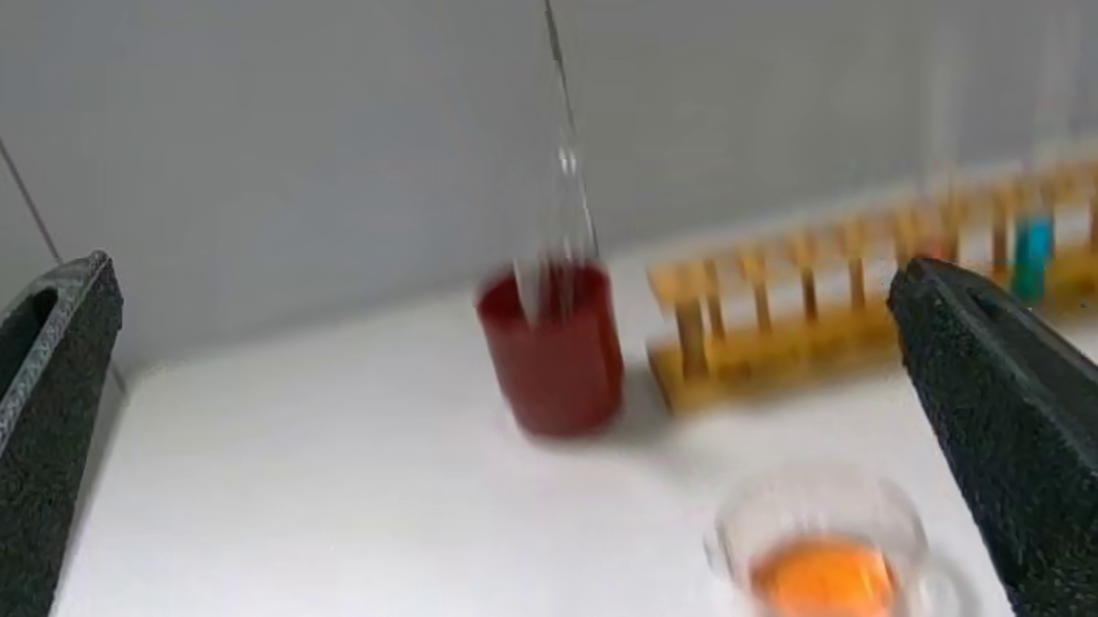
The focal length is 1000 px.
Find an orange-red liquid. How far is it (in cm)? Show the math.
Position in the image: (818, 580)
Endpoints: (753, 593), (896, 593)
Size in pixels = 896 - 753 = 143 px
Actual size ≈ 6.0 cm
Distance = focal length · actual size / size in pixels = 1000 · 6.0 / 143 = 42.0 cm
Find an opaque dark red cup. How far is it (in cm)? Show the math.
Position in the image: (557, 356)
Endpoints: (493, 362), (617, 341)
Size in pixels = √((617 - 493)² + (362 - 341)²) = 126 px
Actual size ≈ 7.3 cm
Distance = focal length · actual size / size in pixels = 1000 · 7.3 / 126 = 57.9 cm
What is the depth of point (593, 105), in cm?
72.2
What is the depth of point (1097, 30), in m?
0.704
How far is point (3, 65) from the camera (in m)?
0.692
